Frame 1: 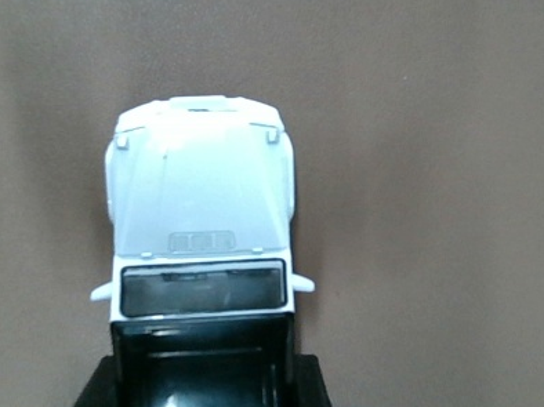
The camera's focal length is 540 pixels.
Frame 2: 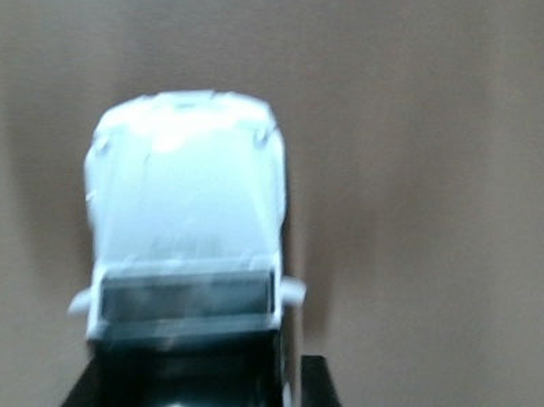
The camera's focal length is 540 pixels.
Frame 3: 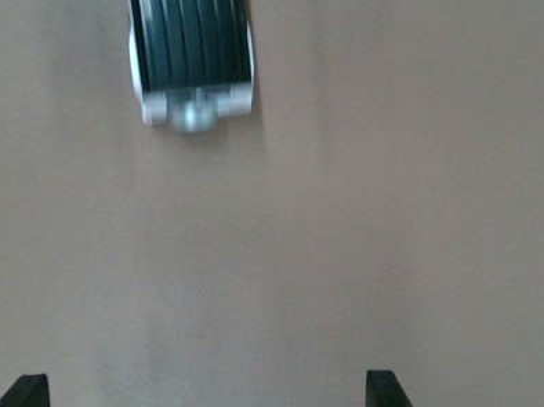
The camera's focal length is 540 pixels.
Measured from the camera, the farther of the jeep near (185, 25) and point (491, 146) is point (491, 146).
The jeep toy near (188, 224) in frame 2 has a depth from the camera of 5.5 inches.
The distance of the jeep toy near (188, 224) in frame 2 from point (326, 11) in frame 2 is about 2.9 inches.
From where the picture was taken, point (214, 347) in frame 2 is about 5.2 inches away.
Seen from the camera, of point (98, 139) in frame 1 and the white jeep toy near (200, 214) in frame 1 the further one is point (98, 139) in frame 1.
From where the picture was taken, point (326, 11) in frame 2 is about 6.2 inches away.
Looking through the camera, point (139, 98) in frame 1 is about 6.4 inches away.
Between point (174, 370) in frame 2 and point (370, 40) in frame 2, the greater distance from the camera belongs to point (370, 40) in frame 2.
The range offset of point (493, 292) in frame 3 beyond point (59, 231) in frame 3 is 1.7 inches.
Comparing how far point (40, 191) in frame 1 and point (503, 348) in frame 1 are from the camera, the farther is point (503, 348) in frame 1.
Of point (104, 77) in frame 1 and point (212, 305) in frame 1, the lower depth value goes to point (212, 305) in frame 1.
